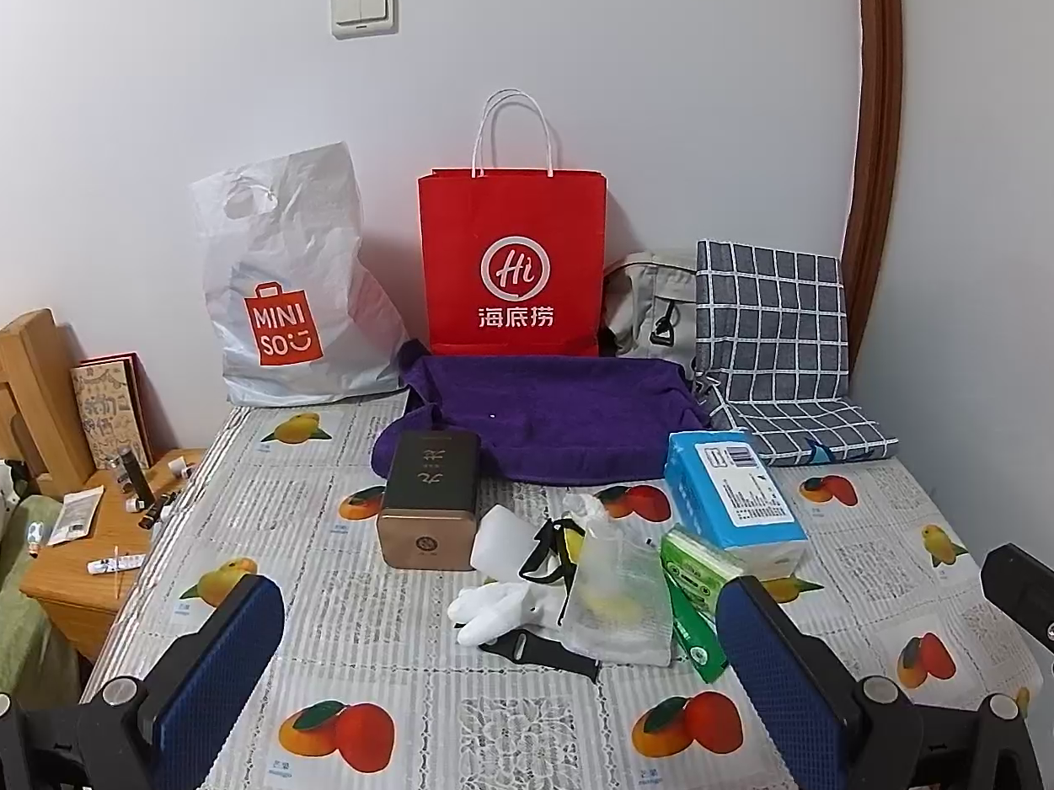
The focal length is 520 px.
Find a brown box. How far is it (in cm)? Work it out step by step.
Pixel: (430, 513)
Edges: (381, 494), (476, 500)
Size in pixels = sqrt((476 - 381)**2 + (500 - 494)**2) = 95 px
Physical size ~ 7.9 cm
Depth = focal length * physical size / size in pixels = 520 * 7.9 / 95 = 43.2 cm
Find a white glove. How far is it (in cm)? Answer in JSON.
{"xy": [502, 605], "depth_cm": 35.6}
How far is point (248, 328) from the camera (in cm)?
56.7
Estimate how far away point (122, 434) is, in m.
0.78
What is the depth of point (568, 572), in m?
0.37
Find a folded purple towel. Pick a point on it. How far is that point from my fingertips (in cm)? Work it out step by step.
Where the fingertips would meet: at (500, 567), depth ~ 13.1 cm
Folded purple towel: at (544, 420), depth ~ 61.7 cm
Forward = object depth - fingertip depth = 61.7 - 13.1 = 48.6 cm
Right of the fingertips ~ 5.1 cm
Down from the fingertips ~ -4.9 cm
Total distance = sqrt(forward**2 + right**2 + down**2) = sqrt(48.6**2 + 5.1**2 + (-4.9)**2) = 49.1 cm
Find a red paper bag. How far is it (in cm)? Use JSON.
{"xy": [515, 260], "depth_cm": 61.9}
